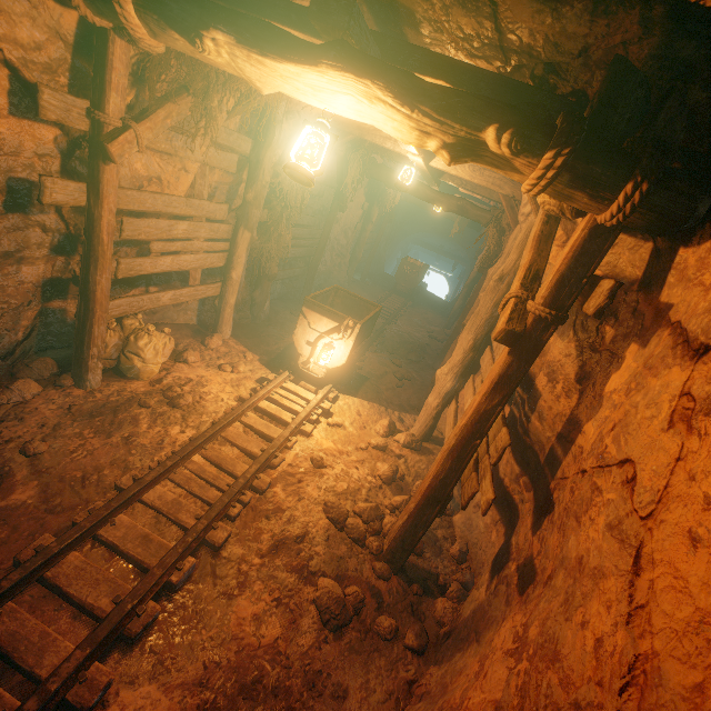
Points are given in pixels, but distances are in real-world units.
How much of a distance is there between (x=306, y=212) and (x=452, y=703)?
8.91m

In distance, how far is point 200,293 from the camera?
588 centimetres

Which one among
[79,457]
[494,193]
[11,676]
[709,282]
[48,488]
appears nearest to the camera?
[709,282]

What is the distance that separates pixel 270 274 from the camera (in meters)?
7.21

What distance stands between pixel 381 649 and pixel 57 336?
5276 mm

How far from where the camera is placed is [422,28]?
261 cm

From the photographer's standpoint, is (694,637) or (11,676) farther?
(11,676)

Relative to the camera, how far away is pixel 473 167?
5.93 meters

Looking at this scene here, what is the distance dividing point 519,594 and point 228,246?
236 inches

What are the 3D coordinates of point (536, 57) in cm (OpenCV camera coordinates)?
(120, -198, 237)

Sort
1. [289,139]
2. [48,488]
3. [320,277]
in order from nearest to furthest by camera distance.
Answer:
[48,488] → [289,139] → [320,277]

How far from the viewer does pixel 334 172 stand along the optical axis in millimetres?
9344

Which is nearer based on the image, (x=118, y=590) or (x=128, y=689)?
(x=128, y=689)

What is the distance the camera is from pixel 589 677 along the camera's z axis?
1437 millimetres

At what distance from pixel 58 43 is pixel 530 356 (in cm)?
466

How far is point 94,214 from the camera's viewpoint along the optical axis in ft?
11.7

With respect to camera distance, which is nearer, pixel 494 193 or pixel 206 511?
pixel 206 511

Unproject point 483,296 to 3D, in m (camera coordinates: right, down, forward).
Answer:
(1.86, -0.86, 5.16)

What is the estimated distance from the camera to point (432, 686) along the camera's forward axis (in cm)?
262

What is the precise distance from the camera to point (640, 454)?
1834 mm

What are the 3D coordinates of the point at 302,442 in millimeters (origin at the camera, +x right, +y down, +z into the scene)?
(-731, 1208, 4926)

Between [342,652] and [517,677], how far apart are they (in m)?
1.61

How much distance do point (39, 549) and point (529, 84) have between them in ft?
16.0
